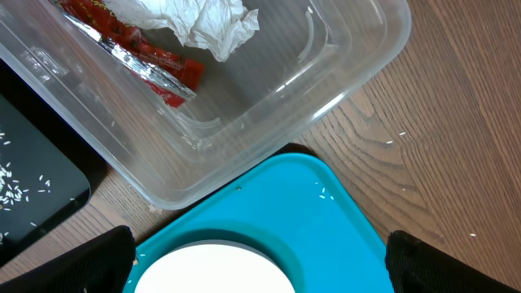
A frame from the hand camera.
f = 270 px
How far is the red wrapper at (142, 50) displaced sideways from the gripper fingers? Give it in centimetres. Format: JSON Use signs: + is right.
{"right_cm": -9.3}
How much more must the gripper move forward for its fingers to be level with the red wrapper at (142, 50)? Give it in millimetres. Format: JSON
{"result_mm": 147}
